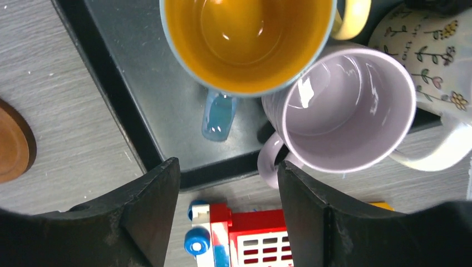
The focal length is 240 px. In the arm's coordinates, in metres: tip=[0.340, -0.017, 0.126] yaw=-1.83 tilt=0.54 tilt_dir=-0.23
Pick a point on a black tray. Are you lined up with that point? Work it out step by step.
Black tray: pixel (113, 27)
Going straight down, the gripper lands at: (231, 118)
Offset right in the picture ~ -0.108 m
Offset up in the picture ~ 0.089 m
Picture right, in the arm's axes = (cos(yaw), sin(yaw)) = (cos(-1.83), sin(-1.83)) = (-0.256, -0.967)
Picture up, in the arm's axes = (-sin(yaw), cos(yaw)) = (0.967, -0.256)
Move = offset right * picture right + offset up * picture up = -0.108 * (-0.256, -0.967) + 0.089 * (0.967, -0.256) = (0.114, 0.082) m
Goal = tip + move = (0.340, -0.017) + (0.114, 0.082) = (0.454, 0.065) m
Distance to move = sqrt(0.114**2 + 0.082**2) = 0.140 m
Lined up (within 0.02 m)? 0.140 >= 0.02, so no
